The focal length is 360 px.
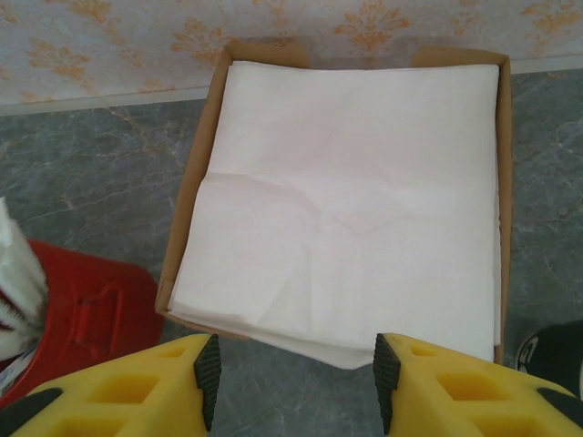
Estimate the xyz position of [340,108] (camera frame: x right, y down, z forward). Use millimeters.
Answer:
(33, -79, 264)

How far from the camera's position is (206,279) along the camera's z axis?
0.236m

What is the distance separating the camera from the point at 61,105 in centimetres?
36.2

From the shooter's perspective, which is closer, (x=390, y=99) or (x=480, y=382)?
(x=480, y=382)

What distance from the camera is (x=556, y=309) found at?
24.2cm

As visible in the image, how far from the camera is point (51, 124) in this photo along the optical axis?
0.358 m

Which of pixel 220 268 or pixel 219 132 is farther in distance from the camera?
pixel 219 132

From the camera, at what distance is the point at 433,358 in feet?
0.246

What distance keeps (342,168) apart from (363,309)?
0.096m

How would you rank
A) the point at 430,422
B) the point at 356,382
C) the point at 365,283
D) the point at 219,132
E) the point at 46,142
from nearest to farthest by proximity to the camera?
the point at 430,422 < the point at 365,283 < the point at 356,382 < the point at 219,132 < the point at 46,142

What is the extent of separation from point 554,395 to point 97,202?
34.9 cm

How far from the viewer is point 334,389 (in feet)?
0.820

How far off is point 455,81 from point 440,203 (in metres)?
0.092

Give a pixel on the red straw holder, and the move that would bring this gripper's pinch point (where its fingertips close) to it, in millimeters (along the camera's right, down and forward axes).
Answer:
[87, 309], offset (-115, 17, 102)

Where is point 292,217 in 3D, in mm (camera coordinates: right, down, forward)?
(-2, 1, 244)

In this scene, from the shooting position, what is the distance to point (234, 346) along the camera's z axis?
0.882ft

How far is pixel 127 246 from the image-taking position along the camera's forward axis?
1.004 feet

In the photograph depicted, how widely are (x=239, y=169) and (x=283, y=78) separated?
82 mm
